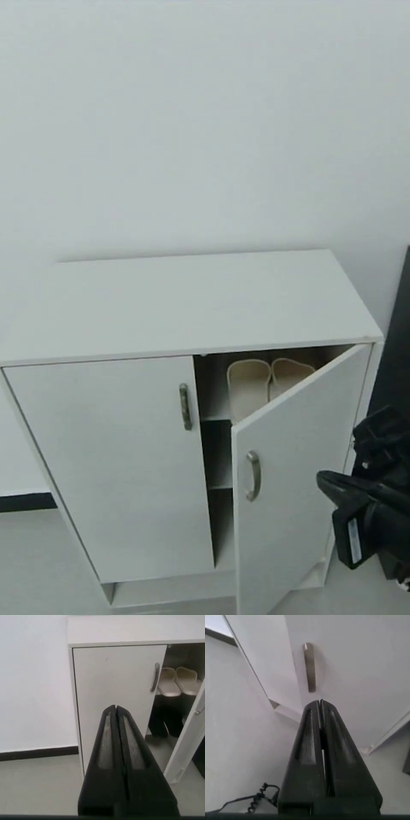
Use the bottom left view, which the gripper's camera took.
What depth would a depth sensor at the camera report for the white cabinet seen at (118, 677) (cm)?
48.2 centimetres
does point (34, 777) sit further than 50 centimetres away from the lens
yes
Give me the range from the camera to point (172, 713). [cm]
81.3 centimetres
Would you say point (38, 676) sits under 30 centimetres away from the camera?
no
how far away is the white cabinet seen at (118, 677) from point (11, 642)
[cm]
42.2 centimetres
